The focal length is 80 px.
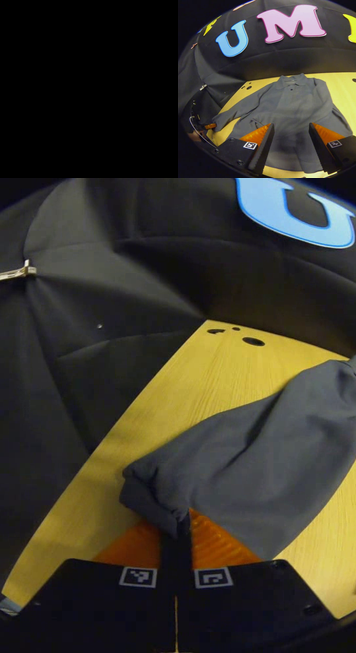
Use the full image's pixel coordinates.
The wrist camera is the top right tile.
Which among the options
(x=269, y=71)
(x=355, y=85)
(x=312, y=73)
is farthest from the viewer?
(x=269, y=71)

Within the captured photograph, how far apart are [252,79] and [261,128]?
68.8 centimetres

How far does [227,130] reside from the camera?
36.7 centimetres

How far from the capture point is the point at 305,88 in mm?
414

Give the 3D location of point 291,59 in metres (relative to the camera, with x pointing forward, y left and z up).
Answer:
(0.480, -0.150, 0.227)

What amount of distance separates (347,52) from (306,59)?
12.18 inches

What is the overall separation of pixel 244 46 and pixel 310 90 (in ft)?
1.764

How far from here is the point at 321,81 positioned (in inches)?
14.79

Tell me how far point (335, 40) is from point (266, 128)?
56.9 cm

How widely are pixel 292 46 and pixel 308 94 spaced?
1.099 feet

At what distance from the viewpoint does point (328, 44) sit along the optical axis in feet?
0.949

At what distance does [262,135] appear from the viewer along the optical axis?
4.05 inches

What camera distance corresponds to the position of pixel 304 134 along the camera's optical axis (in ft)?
0.662

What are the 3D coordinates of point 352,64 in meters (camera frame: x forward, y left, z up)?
(0.292, -0.592, 0.222)

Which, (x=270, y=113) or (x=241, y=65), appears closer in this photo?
(x=270, y=113)

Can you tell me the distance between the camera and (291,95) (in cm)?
41.6

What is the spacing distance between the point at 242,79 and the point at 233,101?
291 mm

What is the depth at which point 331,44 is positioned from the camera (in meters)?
0.279

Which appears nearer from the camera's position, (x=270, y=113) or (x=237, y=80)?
(x=270, y=113)

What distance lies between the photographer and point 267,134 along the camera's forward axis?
0.104m

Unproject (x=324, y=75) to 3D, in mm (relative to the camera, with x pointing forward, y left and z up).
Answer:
(445, -403, 116)

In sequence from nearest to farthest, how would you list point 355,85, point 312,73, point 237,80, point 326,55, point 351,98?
point 351,98 < point 355,85 < point 326,55 < point 312,73 < point 237,80

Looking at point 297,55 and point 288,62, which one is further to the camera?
point 288,62
